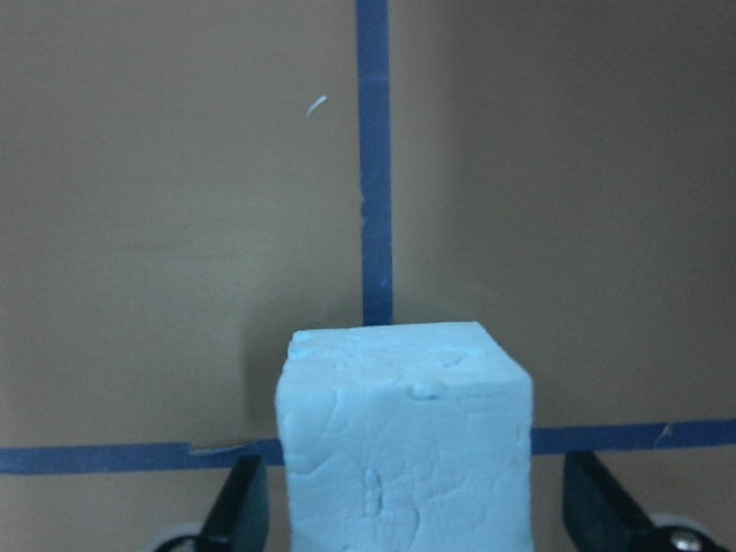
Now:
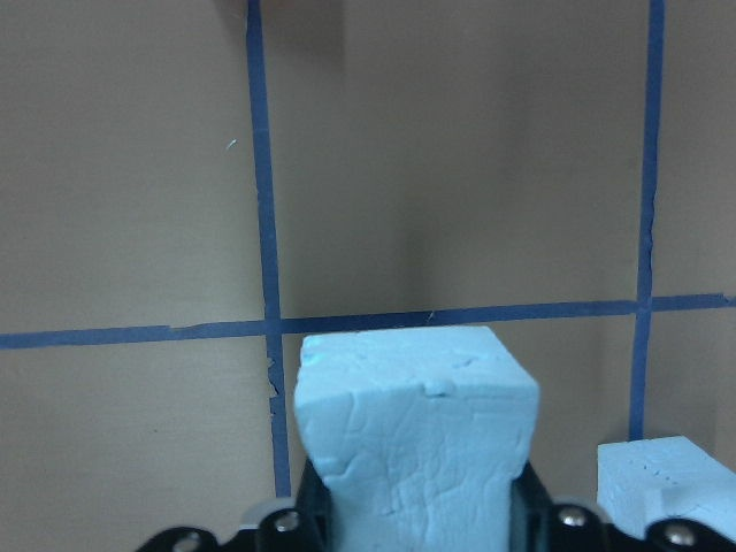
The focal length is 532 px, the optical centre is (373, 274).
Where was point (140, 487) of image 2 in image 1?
out of view
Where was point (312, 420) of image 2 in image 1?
moved
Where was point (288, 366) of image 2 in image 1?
hidden
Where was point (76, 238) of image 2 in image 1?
[22, 290]
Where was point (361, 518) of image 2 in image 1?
moved
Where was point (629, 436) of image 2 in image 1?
out of view
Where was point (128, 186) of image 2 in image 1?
[122, 195]
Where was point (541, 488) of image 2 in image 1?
on the gripper
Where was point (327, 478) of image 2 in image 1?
on the gripper
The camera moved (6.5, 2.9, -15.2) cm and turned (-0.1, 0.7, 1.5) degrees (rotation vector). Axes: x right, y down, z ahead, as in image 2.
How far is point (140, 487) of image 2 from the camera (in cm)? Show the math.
In image 1: out of view, so can't triangulate
Estimated depth ≈ 34.5 cm
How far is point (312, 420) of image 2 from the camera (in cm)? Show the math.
In image 1: it moved, so can't triangulate
Estimated depth ≈ 13.6 cm
